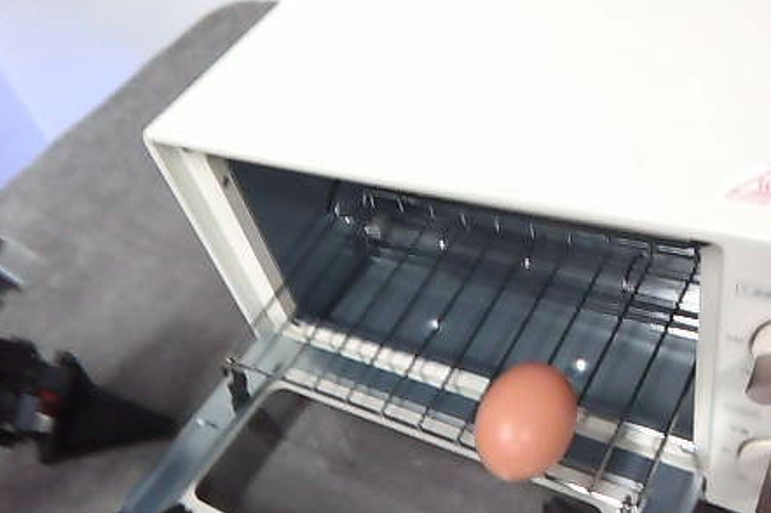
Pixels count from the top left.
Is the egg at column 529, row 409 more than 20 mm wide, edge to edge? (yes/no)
Yes
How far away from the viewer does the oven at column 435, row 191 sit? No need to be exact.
Roughly 33 cm
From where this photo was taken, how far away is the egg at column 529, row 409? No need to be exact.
Roughly 37 cm
